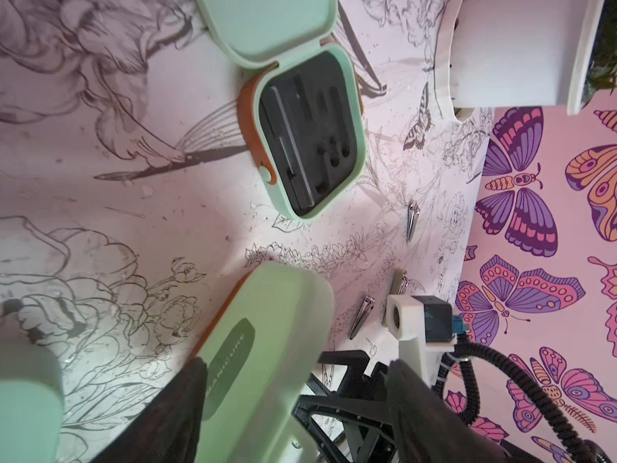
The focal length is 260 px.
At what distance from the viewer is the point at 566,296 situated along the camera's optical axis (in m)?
0.556

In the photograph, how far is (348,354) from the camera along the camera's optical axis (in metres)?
0.272

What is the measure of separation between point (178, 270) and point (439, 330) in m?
0.208

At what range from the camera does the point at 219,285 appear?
0.185 meters

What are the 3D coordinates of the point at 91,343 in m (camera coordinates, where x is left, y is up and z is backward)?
(0.119, -0.057, -0.138)

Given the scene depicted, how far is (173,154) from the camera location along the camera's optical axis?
0.146m

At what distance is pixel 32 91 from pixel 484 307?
810mm

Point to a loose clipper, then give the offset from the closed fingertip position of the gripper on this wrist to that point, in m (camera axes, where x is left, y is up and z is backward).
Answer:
(413,216), offset (-0.152, 0.069, -0.279)

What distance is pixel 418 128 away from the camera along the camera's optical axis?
34.3 centimetres

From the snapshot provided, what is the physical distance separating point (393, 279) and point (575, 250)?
0.441 meters

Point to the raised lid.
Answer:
(263, 321)

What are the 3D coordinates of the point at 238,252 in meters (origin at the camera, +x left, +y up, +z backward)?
(0.052, -0.015, -0.191)

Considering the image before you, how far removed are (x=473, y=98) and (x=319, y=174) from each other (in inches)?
11.32

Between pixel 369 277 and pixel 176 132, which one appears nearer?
pixel 176 132

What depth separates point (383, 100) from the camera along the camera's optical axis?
27.8 cm

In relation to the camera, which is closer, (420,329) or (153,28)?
(153,28)

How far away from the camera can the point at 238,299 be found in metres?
0.181

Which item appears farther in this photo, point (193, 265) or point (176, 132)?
point (193, 265)

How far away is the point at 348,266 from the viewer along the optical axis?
29.5cm
